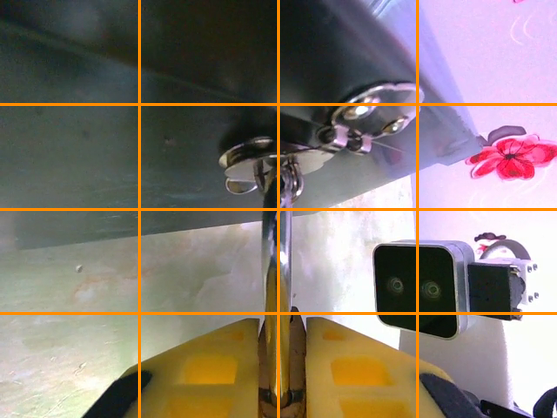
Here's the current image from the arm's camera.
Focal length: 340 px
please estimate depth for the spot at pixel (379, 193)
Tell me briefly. It's 41.5 cm away.
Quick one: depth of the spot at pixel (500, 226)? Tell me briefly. Looks like 52.3 cm.
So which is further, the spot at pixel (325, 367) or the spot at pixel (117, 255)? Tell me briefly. The farther one is the spot at pixel (117, 255).
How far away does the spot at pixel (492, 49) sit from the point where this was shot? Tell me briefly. The depth is 54.4 cm.
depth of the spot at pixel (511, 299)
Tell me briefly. 14.3 cm from the camera.
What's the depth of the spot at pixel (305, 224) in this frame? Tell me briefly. Approximately 26.4 cm.
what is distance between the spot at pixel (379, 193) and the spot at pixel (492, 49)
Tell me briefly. About 34.9 cm, straight-line.
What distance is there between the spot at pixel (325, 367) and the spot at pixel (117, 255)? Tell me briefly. The distance is about 10.7 cm.
